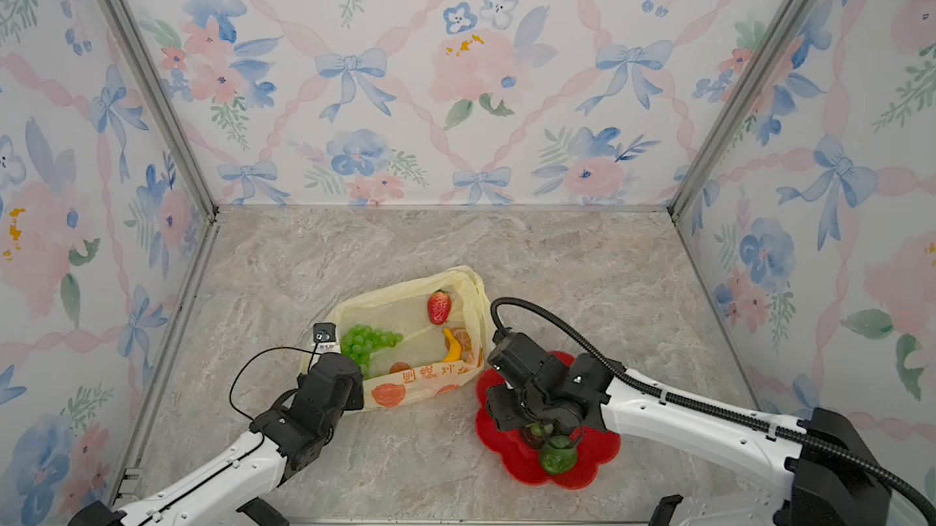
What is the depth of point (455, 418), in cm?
89.7
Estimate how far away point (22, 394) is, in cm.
66.6
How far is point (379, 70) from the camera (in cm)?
99.3
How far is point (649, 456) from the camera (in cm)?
85.5
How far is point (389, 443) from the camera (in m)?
0.87
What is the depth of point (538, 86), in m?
1.01
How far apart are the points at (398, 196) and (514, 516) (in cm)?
75.6
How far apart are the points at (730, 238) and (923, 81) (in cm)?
45.0
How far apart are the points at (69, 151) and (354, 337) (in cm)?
55.5
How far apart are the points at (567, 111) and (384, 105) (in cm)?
39.5
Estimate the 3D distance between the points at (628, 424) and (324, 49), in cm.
82.7
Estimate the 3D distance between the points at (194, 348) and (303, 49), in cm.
63.2
